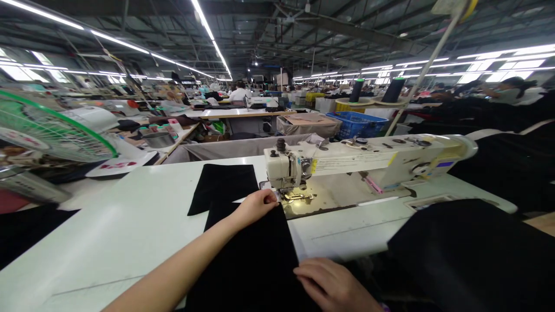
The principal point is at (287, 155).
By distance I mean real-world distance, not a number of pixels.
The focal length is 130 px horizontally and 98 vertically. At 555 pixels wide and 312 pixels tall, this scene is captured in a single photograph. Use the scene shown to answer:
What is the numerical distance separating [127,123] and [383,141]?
6.221 feet

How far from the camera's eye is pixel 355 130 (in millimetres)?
1532

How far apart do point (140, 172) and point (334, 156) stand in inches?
31.46

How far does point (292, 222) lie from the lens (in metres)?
0.34

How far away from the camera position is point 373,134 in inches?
68.27

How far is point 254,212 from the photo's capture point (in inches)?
12.04

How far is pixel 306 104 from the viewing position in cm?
624.3

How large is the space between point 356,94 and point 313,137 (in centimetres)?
57.1

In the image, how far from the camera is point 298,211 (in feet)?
1.22

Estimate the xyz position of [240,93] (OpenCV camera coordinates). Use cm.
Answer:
(-87.6, -153.7, 251.7)

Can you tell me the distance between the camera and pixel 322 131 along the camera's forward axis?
142.5 cm

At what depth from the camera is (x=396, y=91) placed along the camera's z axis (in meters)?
0.54

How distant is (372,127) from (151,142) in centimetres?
197.5

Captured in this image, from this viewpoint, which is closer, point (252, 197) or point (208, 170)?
point (252, 197)

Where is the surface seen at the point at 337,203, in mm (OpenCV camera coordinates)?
(148, 189, 401)

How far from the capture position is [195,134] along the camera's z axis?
1528 millimetres

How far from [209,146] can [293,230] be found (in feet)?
3.02

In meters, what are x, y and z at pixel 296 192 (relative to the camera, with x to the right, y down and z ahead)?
(0.028, 0.160, 0.436)

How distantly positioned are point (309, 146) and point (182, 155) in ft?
3.07
